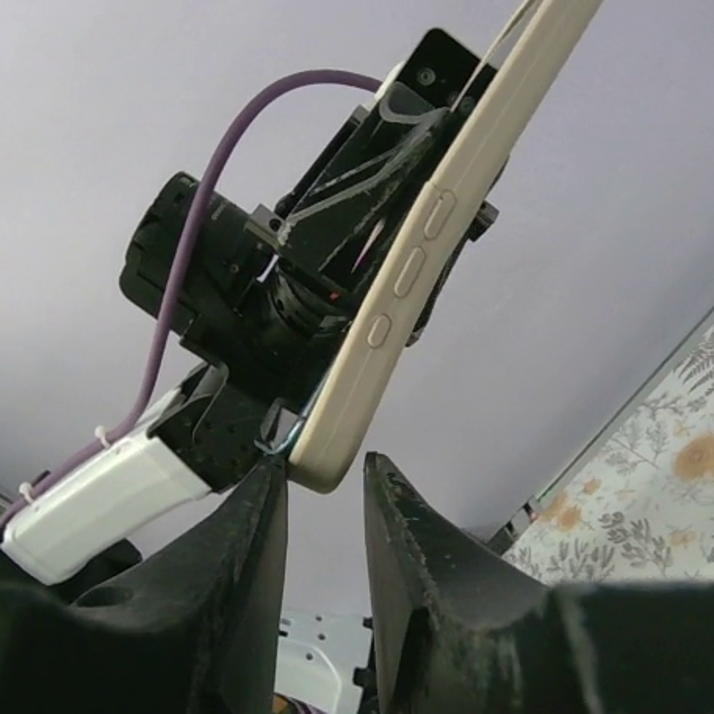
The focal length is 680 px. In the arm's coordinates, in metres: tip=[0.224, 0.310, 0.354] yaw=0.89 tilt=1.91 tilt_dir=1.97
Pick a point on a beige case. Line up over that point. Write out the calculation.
Beige case: pixel (450, 196)
Where the gripper would land: (327, 466)
Error right in the image ≈ 0.062 m
Error up in the image ≈ 0.011 m
Image right, in the arm's axes = (cos(yaw), sin(yaw)) = (cos(0.89), sin(0.89)) = (0.629, 0.777)
Image up, in the arm's axes = (-sin(yaw), cos(yaw)) = (-0.777, 0.629)
Move = error right · image right + error up · image up = 0.062 · (0.629, 0.777) + 0.011 · (-0.777, 0.629) = (0.030, 0.055) m
Target = tip + move = (0.224, 0.310) + (0.030, 0.055) = (0.254, 0.365) m
Distance to move = √(0.030² + 0.055²) = 0.063 m
Lined up to begin with (within 0.02 m)? 0.063 ≥ 0.02, so no
